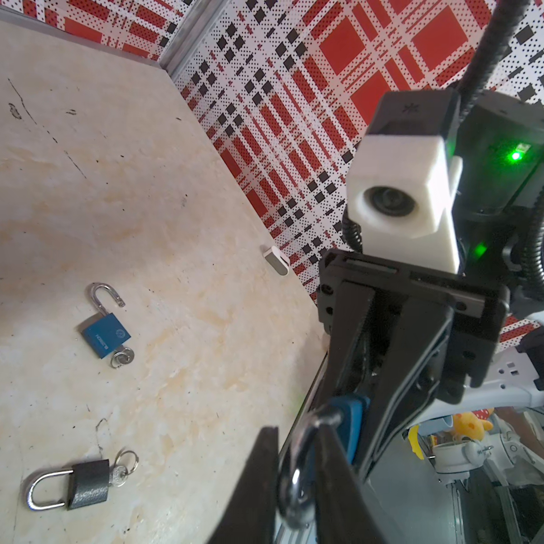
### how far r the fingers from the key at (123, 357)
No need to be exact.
0.32m

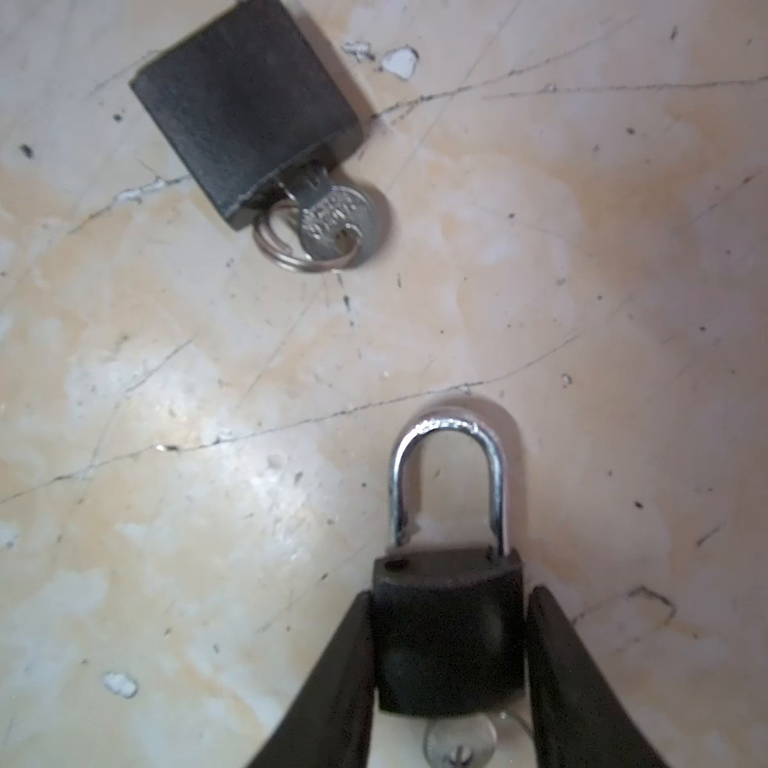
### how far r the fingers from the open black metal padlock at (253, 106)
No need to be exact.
0.10m

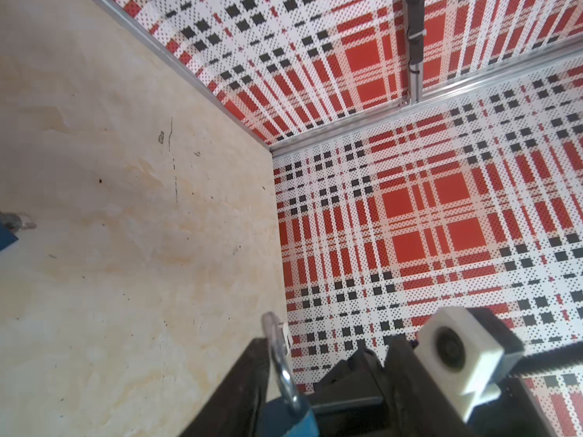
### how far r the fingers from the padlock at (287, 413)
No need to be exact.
0.04m

